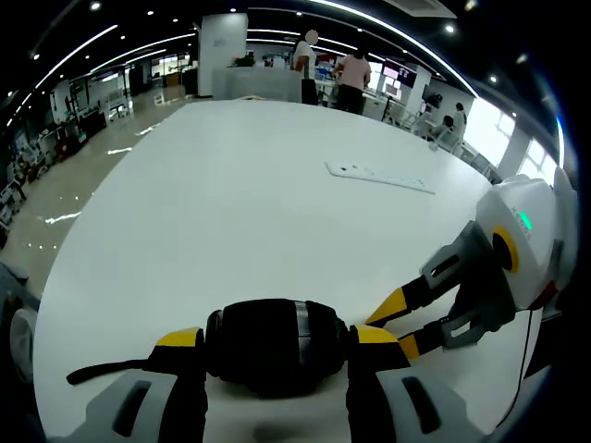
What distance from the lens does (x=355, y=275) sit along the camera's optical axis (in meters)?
0.204

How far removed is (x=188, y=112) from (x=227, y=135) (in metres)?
0.309

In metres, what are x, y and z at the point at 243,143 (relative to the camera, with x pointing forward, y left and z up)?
(0.374, 0.105, 0.163)

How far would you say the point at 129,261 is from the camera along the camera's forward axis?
0.525ft

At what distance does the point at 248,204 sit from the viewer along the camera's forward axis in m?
0.250

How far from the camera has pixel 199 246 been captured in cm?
19.4

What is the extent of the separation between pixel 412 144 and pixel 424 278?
2.572 feet

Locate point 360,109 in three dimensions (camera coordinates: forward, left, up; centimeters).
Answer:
(254.7, -101.1, 173.0)

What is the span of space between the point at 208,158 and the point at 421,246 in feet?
1.276

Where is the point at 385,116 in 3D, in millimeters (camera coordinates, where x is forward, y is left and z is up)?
(2959, -1666, 1956)

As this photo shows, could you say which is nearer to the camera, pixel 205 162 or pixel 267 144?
pixel 205 162

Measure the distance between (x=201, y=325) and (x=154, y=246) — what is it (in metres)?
0.109

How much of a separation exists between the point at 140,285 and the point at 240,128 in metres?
0.420

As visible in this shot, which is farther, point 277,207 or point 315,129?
point 315,129

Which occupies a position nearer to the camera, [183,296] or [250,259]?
[183,296]

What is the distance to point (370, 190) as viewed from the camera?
33.1 centimetres

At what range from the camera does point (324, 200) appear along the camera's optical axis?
284mm

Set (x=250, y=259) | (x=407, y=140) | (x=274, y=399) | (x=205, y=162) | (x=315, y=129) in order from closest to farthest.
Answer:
(x=274, y=399)
(x=250, y=259)
(x=205, y=162)
(x=315, y=129)
(x=407, y=140)

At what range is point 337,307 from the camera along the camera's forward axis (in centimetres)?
17.4

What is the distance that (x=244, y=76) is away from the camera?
712 mm

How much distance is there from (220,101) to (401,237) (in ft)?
2.606

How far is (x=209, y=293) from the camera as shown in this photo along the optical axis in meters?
0.161

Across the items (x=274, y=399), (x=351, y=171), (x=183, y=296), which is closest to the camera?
(x=274, y=399)
